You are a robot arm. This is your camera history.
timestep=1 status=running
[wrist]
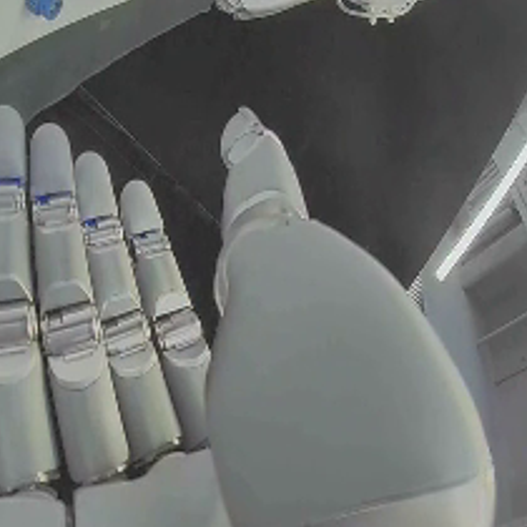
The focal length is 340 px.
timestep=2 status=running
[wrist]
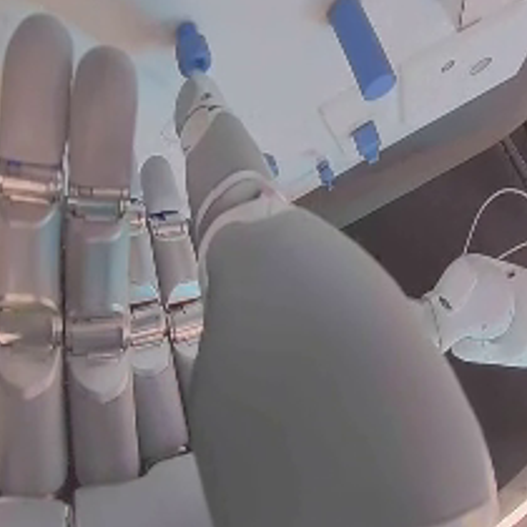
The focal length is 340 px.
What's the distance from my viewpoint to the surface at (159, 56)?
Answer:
Roughly 0.14 metres.
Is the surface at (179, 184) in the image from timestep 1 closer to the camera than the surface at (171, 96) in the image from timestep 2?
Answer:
No.
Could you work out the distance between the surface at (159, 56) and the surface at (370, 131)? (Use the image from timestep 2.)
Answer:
Roughly 0.20 metres.
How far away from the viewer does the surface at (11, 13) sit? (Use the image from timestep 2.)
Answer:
Roughly 0.09 metres.
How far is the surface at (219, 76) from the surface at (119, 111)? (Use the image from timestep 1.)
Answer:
Roughly 0.30 metres.
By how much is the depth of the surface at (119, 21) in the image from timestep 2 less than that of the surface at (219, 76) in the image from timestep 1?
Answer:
0.74 metres.
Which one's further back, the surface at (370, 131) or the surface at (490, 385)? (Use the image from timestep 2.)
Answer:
The surface at (490, 385).
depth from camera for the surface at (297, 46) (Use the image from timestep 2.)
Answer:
Roughly 0.17 metres.
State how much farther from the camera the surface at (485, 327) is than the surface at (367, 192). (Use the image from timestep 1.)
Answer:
Roughly 1.34 metres.
